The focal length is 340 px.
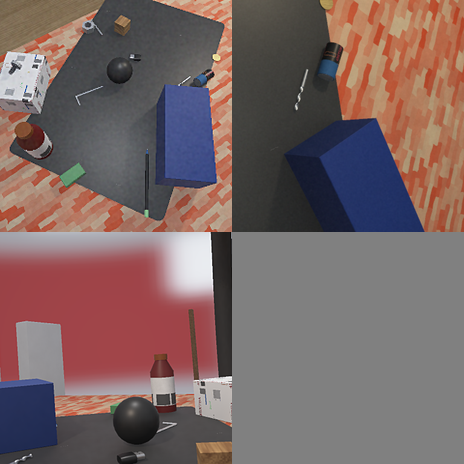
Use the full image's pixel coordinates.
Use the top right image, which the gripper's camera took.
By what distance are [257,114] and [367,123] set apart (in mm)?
142

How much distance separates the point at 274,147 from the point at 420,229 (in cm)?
23.0

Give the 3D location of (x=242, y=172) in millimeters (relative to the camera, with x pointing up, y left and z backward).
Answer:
(-71, 131, -419)

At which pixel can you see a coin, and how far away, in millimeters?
(326, 2), 501 millimeters

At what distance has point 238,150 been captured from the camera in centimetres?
41.8

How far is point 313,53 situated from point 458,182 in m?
0.399

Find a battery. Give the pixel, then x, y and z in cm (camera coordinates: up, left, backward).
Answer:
(330,61), at (7.7, 2.5, -47.4)

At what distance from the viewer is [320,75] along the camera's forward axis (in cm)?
48.1

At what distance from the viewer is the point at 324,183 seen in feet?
1.309

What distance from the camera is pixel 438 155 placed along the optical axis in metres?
0.638

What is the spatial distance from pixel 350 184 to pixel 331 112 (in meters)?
0.137

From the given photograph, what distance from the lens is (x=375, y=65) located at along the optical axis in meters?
0.557

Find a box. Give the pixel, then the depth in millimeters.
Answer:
(357,191), 404 millimeters

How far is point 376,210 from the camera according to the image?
41.9cm

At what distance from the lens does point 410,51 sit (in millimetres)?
607

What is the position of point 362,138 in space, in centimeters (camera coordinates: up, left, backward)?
(-2.8, -1.8, -41.2)

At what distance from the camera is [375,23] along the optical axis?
56.2cm
